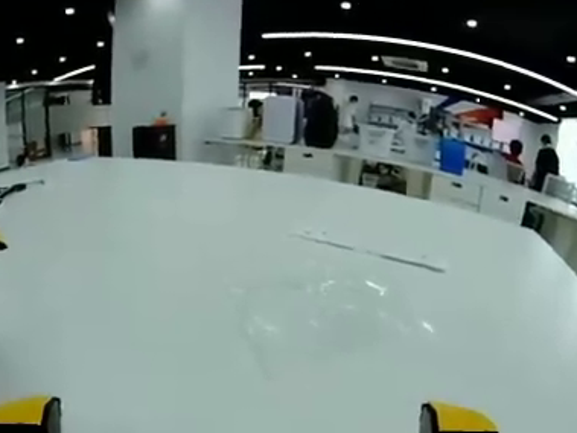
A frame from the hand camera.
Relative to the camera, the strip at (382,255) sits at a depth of 23 inches.
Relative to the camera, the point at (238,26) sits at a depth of 116 inches.
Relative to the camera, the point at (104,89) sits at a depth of 114 inches.
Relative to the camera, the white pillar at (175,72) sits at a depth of 95 inches.
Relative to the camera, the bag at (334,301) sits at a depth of 16 inches.
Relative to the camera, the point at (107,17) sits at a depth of 128 inches.
